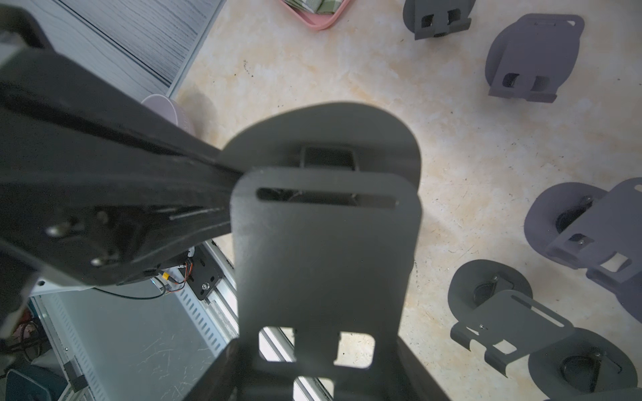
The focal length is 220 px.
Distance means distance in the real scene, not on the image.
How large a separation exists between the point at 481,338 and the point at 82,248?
1.030ft

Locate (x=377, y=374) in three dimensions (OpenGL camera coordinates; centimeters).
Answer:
(2.2, -5.4, -8.0)

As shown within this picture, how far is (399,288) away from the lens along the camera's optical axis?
0.242 ft

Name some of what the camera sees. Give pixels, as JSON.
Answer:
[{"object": "slotted back plate", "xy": [323, 261]}]

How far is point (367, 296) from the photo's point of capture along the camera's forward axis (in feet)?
0.246

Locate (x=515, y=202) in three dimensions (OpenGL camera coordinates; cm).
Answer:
(23.2, 1.2, -26.1)

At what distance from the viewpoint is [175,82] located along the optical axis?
1.502ft

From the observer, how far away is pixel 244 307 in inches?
3.01

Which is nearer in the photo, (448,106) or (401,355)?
(401,355)

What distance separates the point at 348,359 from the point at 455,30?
1.418ft

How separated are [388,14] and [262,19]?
0.209 m

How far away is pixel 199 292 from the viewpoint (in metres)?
0.414

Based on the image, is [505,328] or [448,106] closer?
[505,328]

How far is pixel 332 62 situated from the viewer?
0.338 m

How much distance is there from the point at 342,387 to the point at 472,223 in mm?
269

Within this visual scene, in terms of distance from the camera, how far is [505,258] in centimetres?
26.4

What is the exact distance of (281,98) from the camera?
37.0 cm

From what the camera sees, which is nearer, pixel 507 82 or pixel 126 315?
pixel 507 82
